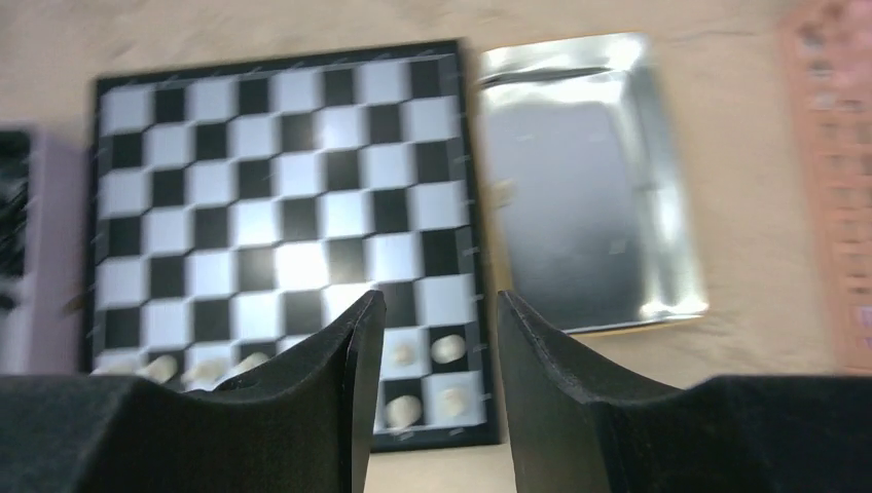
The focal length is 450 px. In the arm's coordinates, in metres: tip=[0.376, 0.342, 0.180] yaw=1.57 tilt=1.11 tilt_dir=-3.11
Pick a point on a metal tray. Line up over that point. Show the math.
Metal tray: pixel (576, 130)
Going straight down, the gripper lands at: (455, 323)
Offset right in the picture ≈ 0.089 m
Offset up in the picture ≈ 0.138 m
Picture right, in the arm's axes = (cos(yaw), sin(yaw)) = (cos(1.57), sin(1.57)) = (0.001, 1.000)
Picture up, in the arm's axes = (-sin(yaw), cos(yaw)) = (-1.000, 0.001)
Move = offset right × picture right + offset up × picture up = 0.089 × (0.001, 1.000) + 0.138 × (-1.000, 0.001) = (-0.138, 0.089) m
Goal = tip + move = (0.376, 0.342) + (-0.138, 0.089) = (0.238, 0.431) m
Length of the move = √((-0.138)² + 0.089²) = 0.164 m
Already lined up (within 0.02 m)? 0.164 ≥ 0.02, so no
